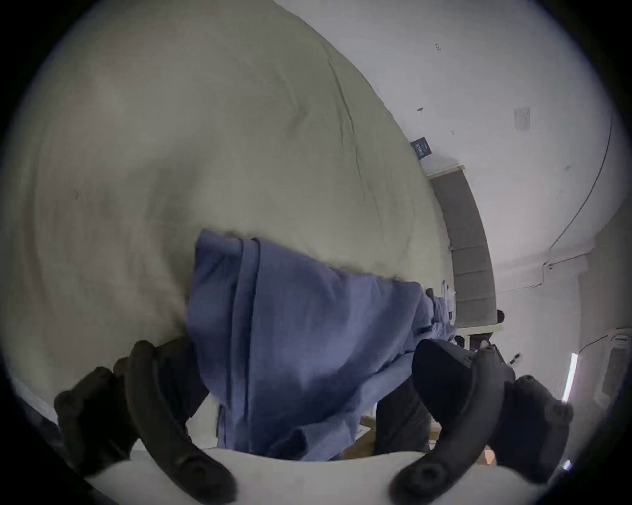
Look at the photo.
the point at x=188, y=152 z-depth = 9.9 cm
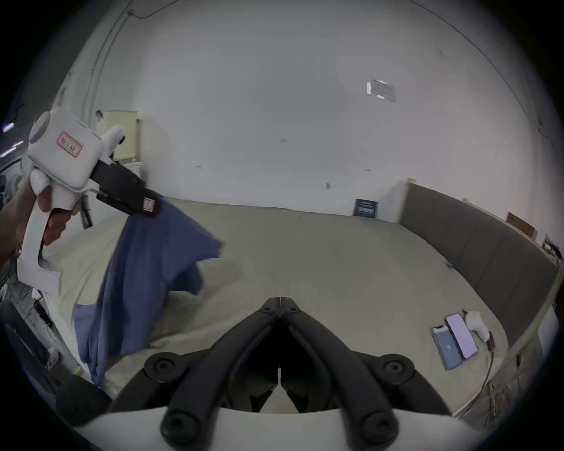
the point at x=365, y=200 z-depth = 111.8 cm
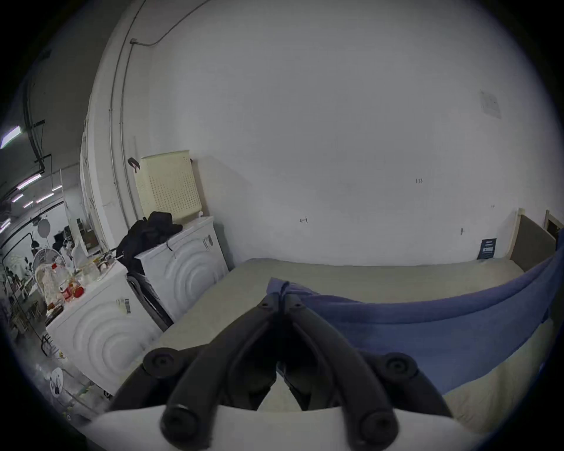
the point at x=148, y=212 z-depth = 84.8 cm
